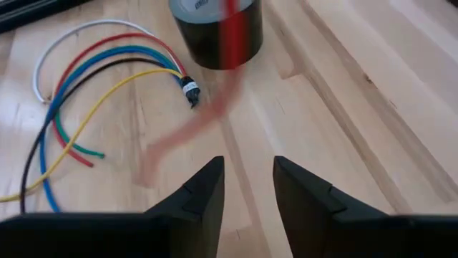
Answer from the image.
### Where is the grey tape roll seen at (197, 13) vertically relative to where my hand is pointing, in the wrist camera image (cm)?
up 8.2

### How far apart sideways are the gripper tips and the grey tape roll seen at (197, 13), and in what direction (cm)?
left 4.4

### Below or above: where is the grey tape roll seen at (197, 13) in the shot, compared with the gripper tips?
above

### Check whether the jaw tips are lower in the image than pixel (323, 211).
no

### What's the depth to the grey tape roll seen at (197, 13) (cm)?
24.9

